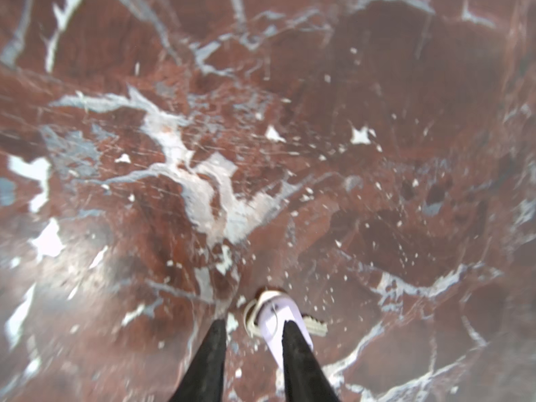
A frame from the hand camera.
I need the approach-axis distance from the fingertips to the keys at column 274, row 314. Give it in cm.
1.9
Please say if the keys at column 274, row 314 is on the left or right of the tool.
right
